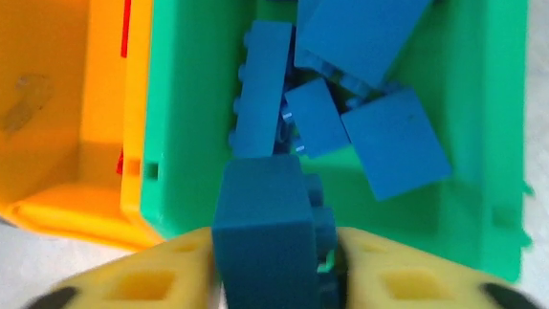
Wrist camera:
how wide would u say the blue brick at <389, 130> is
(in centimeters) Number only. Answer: 3.1
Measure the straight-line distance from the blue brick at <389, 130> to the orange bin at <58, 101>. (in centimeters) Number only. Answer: 19.6
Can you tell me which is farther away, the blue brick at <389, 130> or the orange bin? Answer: orange bin
